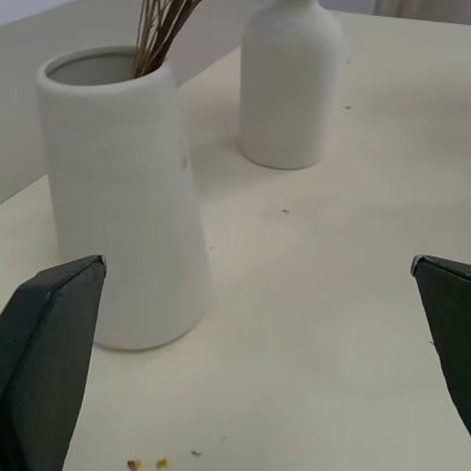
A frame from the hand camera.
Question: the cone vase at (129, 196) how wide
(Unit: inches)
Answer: About 2.6 in

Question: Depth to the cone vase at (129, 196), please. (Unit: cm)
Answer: About 19.9 cm

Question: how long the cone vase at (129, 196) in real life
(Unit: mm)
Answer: About 149 mm

